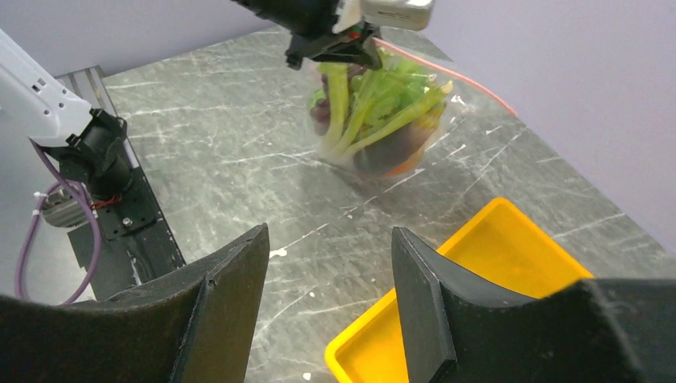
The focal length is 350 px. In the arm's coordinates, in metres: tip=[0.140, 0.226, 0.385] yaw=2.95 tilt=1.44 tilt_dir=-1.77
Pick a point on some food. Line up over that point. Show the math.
Food: at (376, 108)
Going straight down, the gripper lands at: (318, 353)
Error right in the image ~ 0.053 m
Error up in the image ~ 0.228 m
Image right, in the arm's axes = (cos(yaw), sin(yaw)) = (cos(2.95), sin(2.95)) = (-0.982, 0.190)
Image up, in the arm's axes = (-sin(yaw), cos(yaw)) = (-0.190, -0.982)
Move = error right * image right + error up * image up = 0.053 * (-0.982, 0.190) + 0.228 * (-0.190, -0.982) = (-0.095, -0.214) m
Target = tip + move = (0.140, 0.226) + (-0.095, -0.214) = (0.045, 0.012) m
Distance to move = sqrt((-0.095)**2 + (-0.214)**2) = 0.234 m
Lined up already (within 0.02 m)? 0.234 >= 0.02, so no
